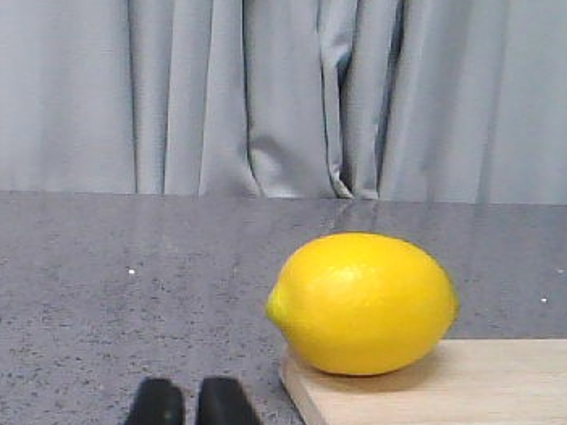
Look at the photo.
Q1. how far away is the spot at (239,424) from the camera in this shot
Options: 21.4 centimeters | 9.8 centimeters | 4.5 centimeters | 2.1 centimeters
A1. 9.8 centimeters

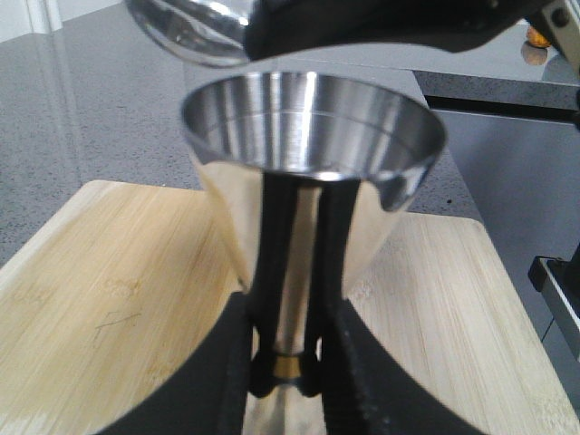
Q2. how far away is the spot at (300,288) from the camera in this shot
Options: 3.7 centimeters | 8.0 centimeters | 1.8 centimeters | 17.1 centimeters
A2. 8.0 centimeters

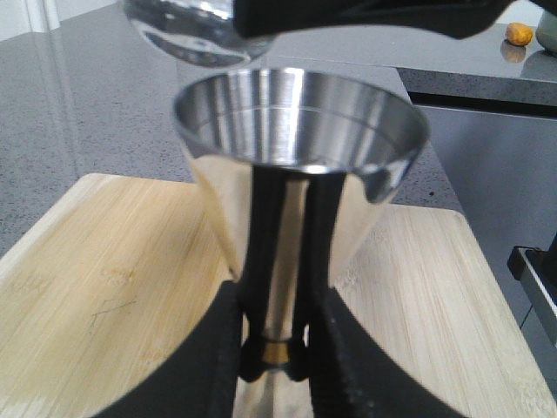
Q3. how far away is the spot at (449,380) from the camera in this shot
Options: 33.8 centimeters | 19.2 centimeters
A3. 19.2 centimeters

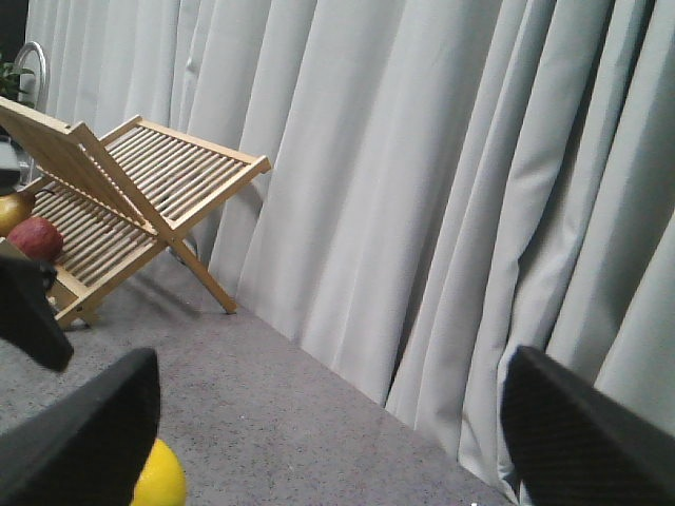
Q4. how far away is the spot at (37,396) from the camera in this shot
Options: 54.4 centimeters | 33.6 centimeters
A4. 54.4 centimeters

